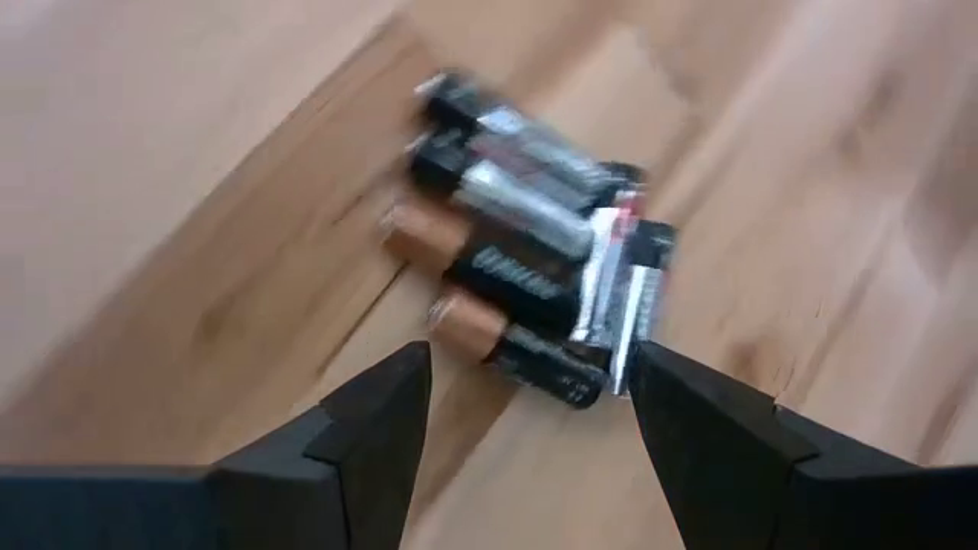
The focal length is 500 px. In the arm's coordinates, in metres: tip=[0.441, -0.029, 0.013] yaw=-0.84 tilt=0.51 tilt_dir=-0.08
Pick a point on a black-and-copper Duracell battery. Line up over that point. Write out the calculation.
Black-and-copper Duracell battery: at (469, 326)
Going straight down, the gripper lands at: (513, 356)
Offset right in the image ≈ -0.010 m
Offset up in the image ≈ 0.008 m
Image right, in the arm's axes = (cos(yaw), sin(yaw)) = (cos(-0.84), sin(-0.84)) = (0.667, -0.745)
Image up, in the arm's axes = (-sin(yaw), cos(yaw)) = (0.745, 0.667)
Move = offset right × image right + offset up × image up = -0.010 × (0.667, -0.745) + 0.008 × (0.745, 0.667) = (-0.001, 0.013) m
Goal = tip + move = (0.441, -0.029) + (-0.001, 0.013) = (0.440, -0.016) m
Distance to move = √((-0.001)² + 0.013²) = 0.013 m
Lined up before the move (within 0.02 m)? 0.013 < 0.02, so yes
